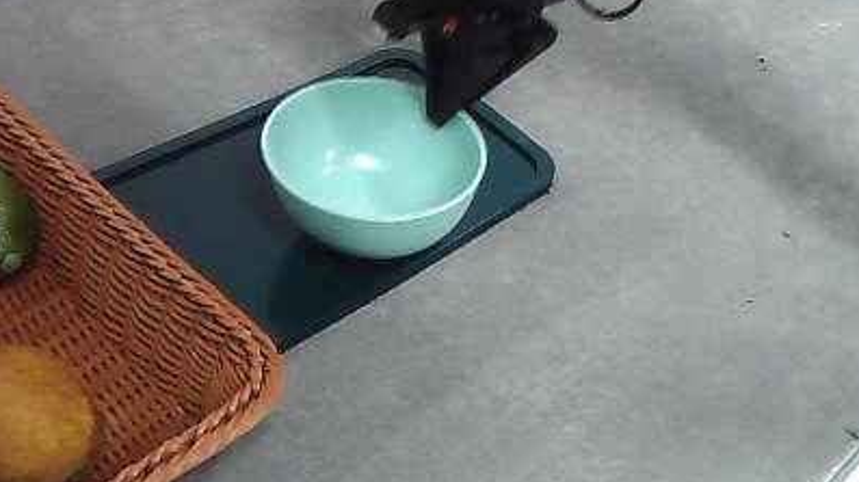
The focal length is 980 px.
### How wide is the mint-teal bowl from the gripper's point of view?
Roughly 124mm.

